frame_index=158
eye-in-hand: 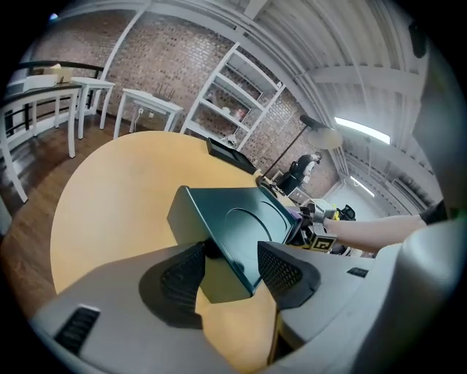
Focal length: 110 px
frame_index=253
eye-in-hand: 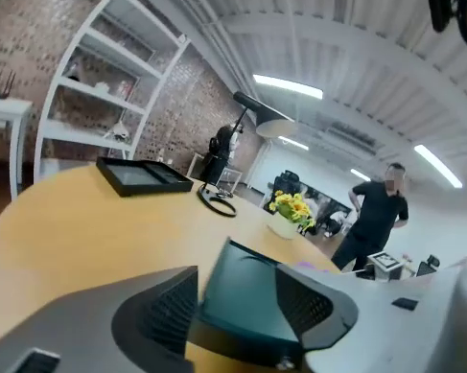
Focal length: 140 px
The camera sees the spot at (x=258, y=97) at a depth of 346.8 cm.
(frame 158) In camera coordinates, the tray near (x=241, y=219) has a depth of 14.4 cm.
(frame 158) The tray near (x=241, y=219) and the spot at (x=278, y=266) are 7.6 cm apart.
